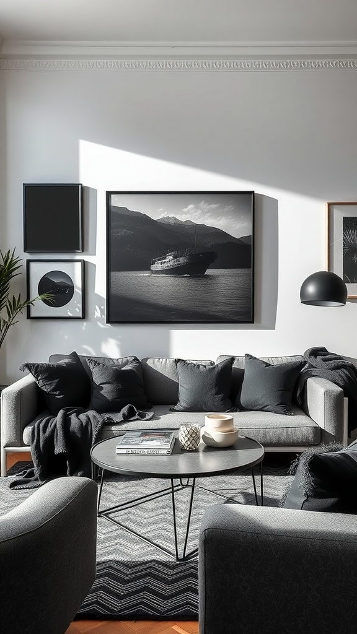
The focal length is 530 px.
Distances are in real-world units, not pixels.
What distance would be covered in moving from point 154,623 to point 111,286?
2.83 metres

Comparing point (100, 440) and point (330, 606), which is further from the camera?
point (100, 440)

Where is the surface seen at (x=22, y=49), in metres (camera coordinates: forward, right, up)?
(4.38, -1.29, 2.20)

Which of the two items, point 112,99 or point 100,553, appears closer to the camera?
point 100,553

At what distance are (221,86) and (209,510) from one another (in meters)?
3.77

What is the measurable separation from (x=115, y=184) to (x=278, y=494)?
8.97 feet

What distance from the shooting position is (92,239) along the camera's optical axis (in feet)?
14.6

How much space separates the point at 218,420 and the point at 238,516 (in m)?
1.25

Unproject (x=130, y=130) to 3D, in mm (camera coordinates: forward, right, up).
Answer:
(4410, -398, 1543)

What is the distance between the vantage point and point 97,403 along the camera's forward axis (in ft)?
12.4

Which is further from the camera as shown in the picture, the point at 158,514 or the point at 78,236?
the point at 78,236

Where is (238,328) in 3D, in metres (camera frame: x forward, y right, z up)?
(4.45, 0.50, -0.10)

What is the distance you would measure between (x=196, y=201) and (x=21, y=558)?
3458 mm

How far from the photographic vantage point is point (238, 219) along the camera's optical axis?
4398 millimetres

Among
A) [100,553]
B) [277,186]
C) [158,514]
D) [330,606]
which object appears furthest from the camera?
[277,186]

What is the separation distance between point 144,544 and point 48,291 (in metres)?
2.42

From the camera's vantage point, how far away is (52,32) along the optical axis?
13.9ft

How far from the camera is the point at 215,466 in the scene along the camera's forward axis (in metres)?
2.39

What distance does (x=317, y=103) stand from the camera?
4.40 meters

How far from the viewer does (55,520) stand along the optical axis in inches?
61.0

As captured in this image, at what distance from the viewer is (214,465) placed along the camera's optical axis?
7.90 feet

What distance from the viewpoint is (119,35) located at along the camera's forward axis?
168 inches

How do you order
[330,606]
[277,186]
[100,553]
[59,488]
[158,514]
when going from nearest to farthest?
1. [330,606]
2. [59,488]
3. [100,553]
4. [158,514]
5. [277,186]
